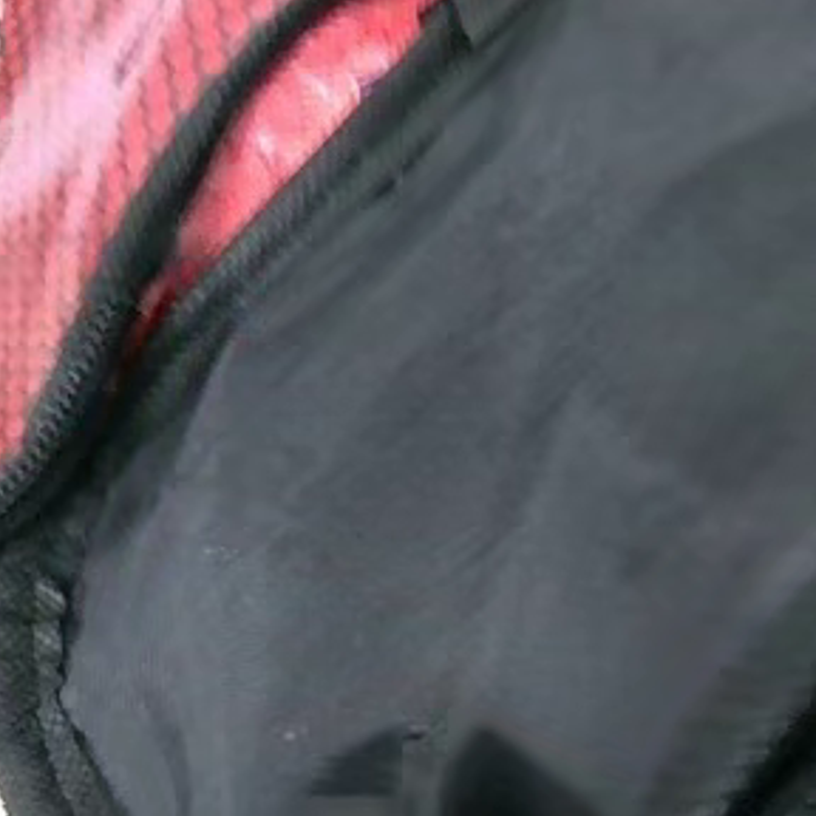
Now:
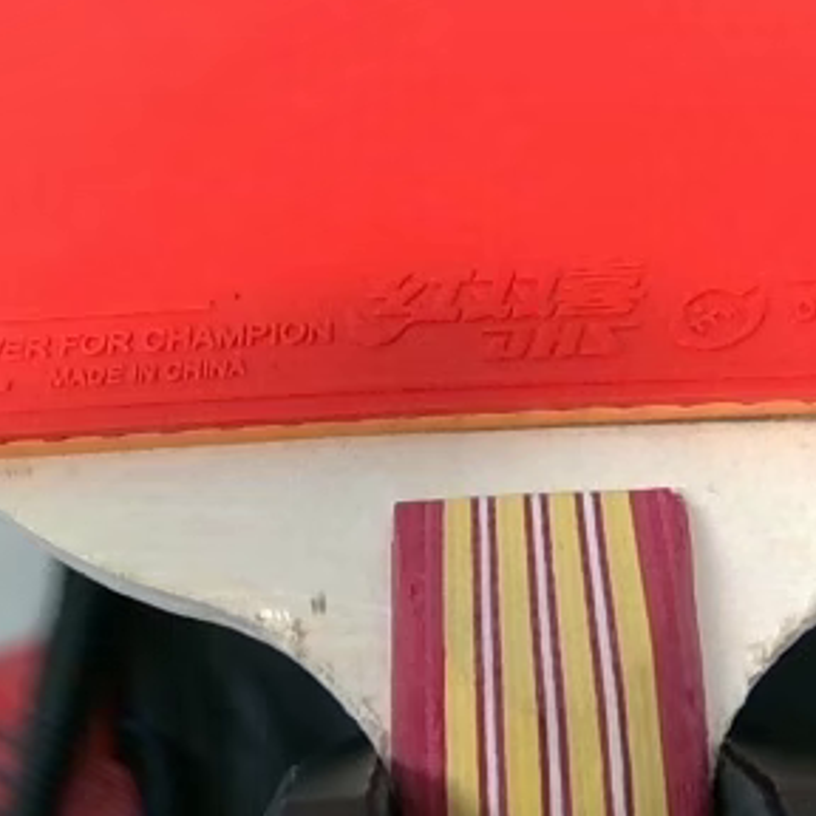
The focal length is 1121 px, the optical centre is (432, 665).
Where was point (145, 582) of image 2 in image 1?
out of view
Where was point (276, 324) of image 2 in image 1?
out of view
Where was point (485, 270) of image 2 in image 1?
out of view
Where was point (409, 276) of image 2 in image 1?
out of view
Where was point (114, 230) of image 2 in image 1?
out of view
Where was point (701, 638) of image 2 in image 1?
out of view
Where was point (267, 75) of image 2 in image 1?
out of view
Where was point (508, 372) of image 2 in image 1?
out of view
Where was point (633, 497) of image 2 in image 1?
out of view
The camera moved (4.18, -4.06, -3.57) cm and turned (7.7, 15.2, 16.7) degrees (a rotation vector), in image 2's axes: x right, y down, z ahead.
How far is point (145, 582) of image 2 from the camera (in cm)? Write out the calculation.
Same point in image 1: out of view, so can't triangulate
Estimated depth ≈ 10.1 cm
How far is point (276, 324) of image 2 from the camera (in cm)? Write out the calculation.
Same point in image 1: out of view, so can't triangulate
Estimated depth ≈ 10.6 cm
